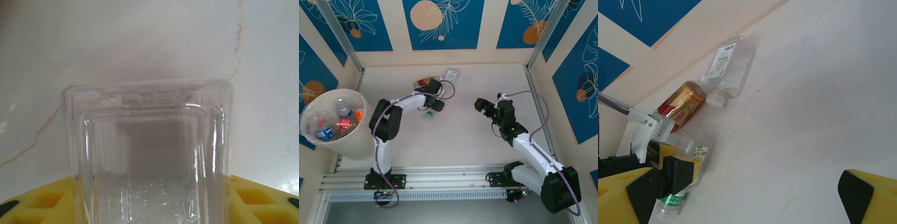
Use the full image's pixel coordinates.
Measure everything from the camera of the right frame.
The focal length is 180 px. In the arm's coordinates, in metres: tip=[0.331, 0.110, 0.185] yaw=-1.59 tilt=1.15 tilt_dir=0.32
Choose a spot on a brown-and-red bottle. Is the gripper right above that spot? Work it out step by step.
Brown-and-red bottle: pixel (684, 105)
Spot straight below the gripper: (835, 206)
Error right in the image ≈ -0.279 m
Error up in the image ≈ 0.226 m
Image right, in the arm's axes = (cos(yaw), sin(yaw)) = (cos(-1.59), sin(-1.59)) = (-0.019, -1.000)
Image up, in the arm's axes = (-sin(yaw), cos(yaw)) = (1.000, -0.019)
Move = error right · image right + error up · image up = -0.279 · (-0.019, -1.000) + 0.226 · (1.000, -0.019) = (0.231, 0.275) m
Goal = tip + move = (0.331, 0.110) + (0.231, 0.275) = (0.562, 0.385) m
Distance to move = √(0.231² + 0.275²) = 0.359 m
Lined up (within 0.02 m)? 0.359 ≥ 0.02, so no
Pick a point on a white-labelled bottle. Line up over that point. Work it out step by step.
White-labelled bottle: pixel (726, 68)
Spot straight below the gripper: (835, 206)
Error right in the image ≈ -0.141 m
Error up in the image ≈ 0.262 m
Image right, in the arm's axes = (cos(yaw), sin(yaw)) = (cos(-1.59), sin(-1.59)) = (-0.019, -1.000)
Image up, in the arm's axes = (-sin(yaw), cos(yaw)) = (1.000, -0.019)
Move = error right · image right + error up · image up = -0.141 · (-0.019, -1.000) + 0.262 · (1.000, -0.019) = (0.265, 0.136) m
Goal = tip + move = (0.331, 0.110) + (0.265, 0.136) = (0.596, 0.246) m
Distance to move = √(0.265² + 0.136²) = 0.298 m
Lined up before moving (within 0.02 m)? 0.298 ≥ 0.02, so no
